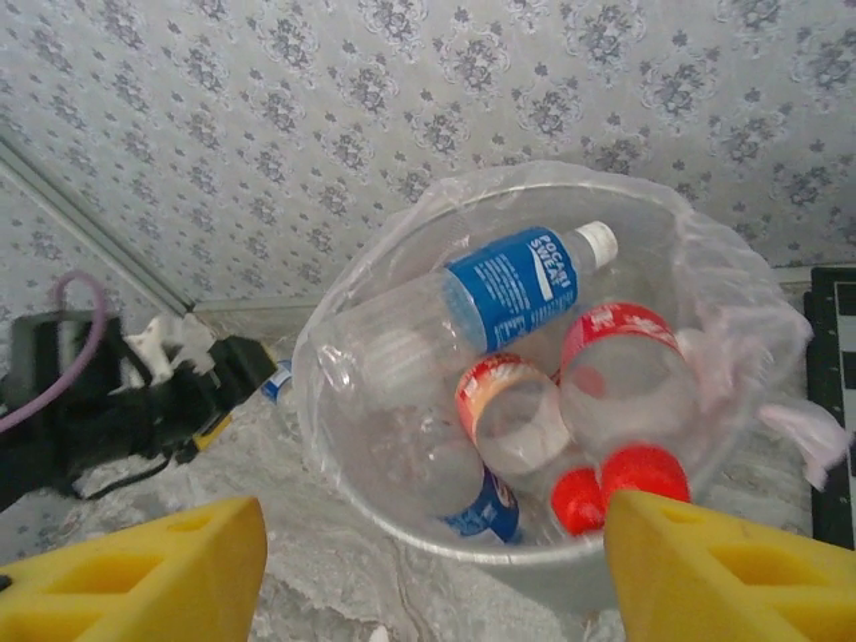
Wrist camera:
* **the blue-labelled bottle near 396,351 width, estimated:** 2.4 inches
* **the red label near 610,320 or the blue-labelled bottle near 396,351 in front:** The red label
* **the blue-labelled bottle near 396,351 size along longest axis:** 8.1 inches
